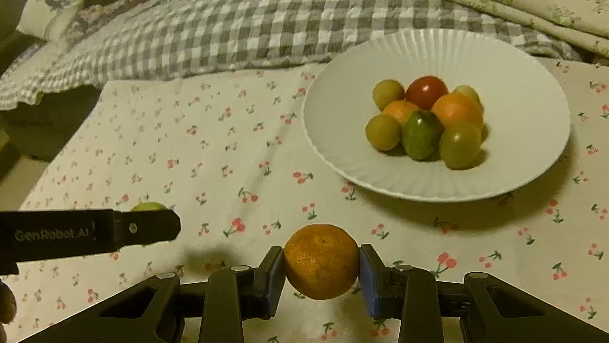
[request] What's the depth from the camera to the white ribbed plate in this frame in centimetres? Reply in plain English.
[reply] The white ribbed plate appears at a camera distance of 24.1 cm.
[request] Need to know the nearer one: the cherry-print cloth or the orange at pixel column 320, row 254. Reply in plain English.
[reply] Of the cherry-print cloth and the orange at pixel column 320, row 254, nearest the camera position is the orange.
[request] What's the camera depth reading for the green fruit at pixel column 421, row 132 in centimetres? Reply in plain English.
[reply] The depth of the green fruit at pixel column 421, row 132 is 22.8 cm.
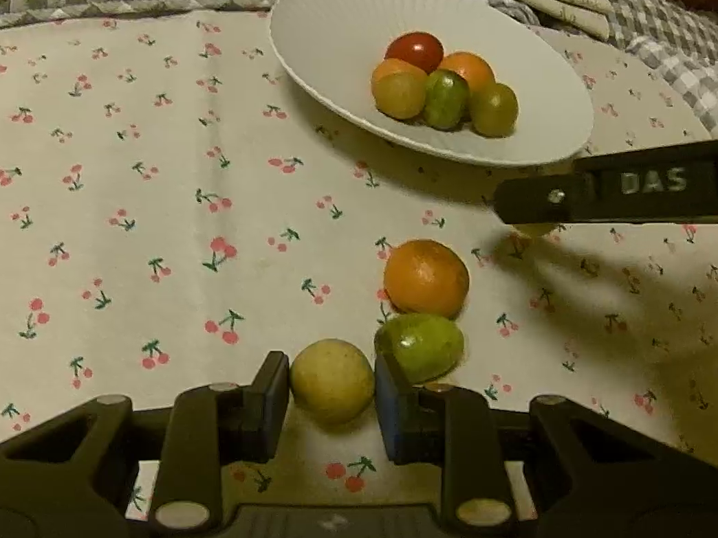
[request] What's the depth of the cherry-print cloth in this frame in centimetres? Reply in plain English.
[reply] The cherry-print cloth appears at a camera distance of 21.5 cm.
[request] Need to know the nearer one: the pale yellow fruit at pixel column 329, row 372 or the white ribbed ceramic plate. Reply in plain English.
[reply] Of the pale yellow fruit at pixel column 329, row 372 and the white ribbed ceramic plate, nearest the camera position is the pale yellow fruit.
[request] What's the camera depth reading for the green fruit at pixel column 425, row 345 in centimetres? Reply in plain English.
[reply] The depth of the green fruit at pixel column 425, row 345 is 19.0 cm.
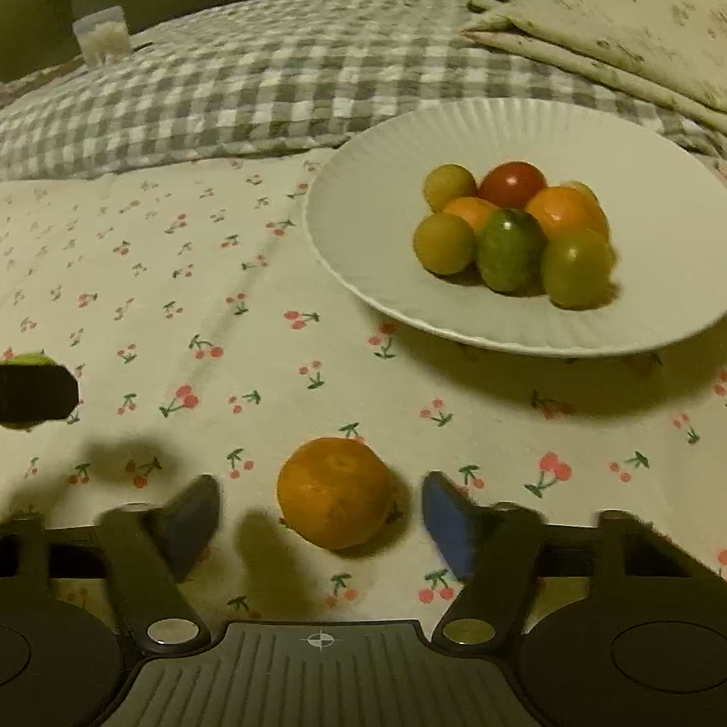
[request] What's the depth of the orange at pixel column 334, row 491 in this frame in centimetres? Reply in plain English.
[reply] The orange at pixel column 334, row 491 appears at a camera distance of 14.7 cm.
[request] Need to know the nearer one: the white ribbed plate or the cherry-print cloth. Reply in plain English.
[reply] Of the white ribbed plate and the cherry-print cloth, nearest the camera position is the white ribbed plate.
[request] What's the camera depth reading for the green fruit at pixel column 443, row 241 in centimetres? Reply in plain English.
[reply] The depth of the green fruit at pixel column 443, row 241 is 19.9 cm.
